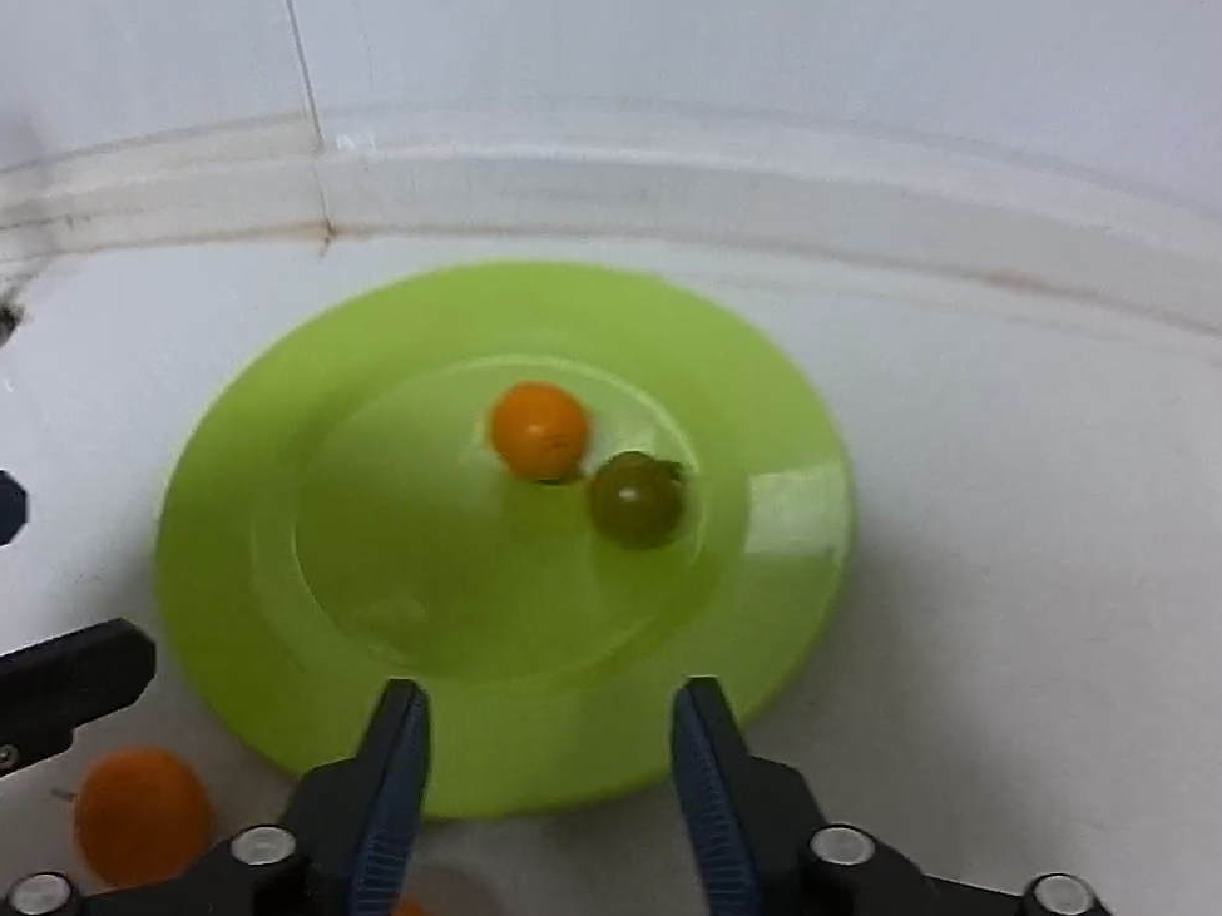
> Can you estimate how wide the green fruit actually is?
2.8 centimeters.
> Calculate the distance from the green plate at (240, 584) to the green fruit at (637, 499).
12.1 centimeters.
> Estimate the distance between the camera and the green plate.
21.9 centimeters.
